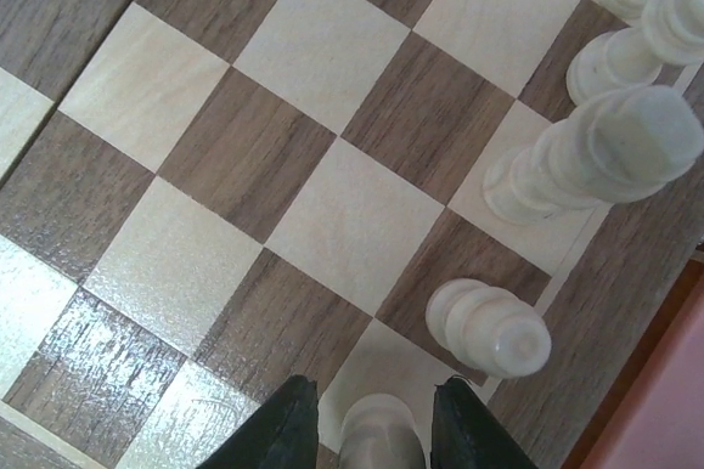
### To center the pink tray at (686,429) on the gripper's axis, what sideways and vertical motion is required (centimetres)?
right: 8.5; down: 3.4

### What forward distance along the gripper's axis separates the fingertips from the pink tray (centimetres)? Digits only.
2.5

